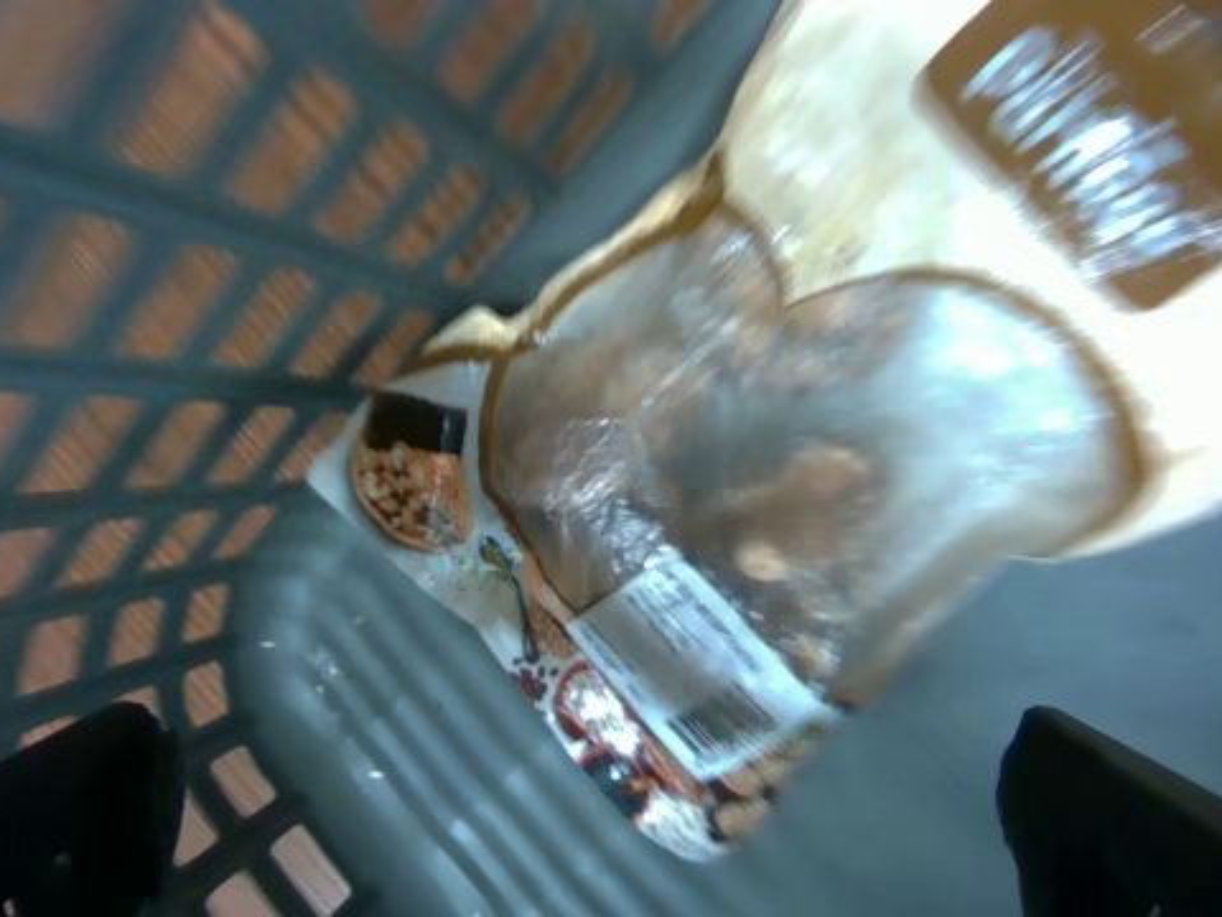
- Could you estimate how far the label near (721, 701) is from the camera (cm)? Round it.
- 18 centimetres
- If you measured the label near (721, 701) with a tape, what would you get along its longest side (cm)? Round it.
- 5 centimetres
